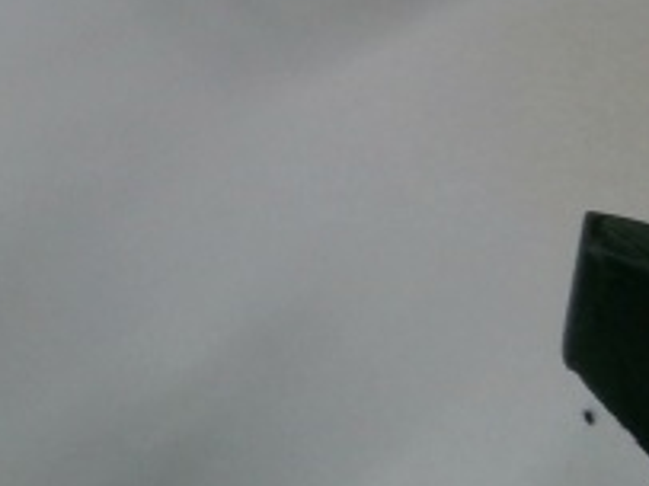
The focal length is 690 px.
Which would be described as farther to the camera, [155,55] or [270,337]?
[155,55]

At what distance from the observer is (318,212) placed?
19.9 centimetres

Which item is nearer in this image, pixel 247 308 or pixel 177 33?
pixel 247 308

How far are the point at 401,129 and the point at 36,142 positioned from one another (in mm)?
113

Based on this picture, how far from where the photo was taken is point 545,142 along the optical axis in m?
0.233

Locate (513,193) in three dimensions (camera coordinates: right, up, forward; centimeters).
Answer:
(5.4, 1.5, 21.6)

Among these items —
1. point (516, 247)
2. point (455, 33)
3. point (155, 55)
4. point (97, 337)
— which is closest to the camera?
point (97, 337)

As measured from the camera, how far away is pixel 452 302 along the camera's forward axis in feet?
0.619

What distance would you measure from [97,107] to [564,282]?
14.4cm

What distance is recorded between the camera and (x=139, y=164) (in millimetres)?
197

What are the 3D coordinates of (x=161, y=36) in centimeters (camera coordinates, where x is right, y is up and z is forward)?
(-5.7, 7.3, 23.4)

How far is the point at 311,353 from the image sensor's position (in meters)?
0.172

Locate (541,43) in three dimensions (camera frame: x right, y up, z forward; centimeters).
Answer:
(7.6, 7.3, 26.5)

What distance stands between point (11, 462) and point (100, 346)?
3.3 cm

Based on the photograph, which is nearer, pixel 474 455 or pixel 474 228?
pixel 474 455

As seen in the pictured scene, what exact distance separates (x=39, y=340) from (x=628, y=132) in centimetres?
19.3

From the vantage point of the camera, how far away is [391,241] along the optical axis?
0.647ft

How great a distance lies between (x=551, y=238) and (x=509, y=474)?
0.235 feet

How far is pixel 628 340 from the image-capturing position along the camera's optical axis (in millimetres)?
90

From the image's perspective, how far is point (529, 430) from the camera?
171 mm

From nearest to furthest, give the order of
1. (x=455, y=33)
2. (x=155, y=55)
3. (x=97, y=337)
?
(x=97, y=337), (x=155, y=55), (x=455, y=33)

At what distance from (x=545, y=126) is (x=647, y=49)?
0.066 m

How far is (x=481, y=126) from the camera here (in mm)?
232
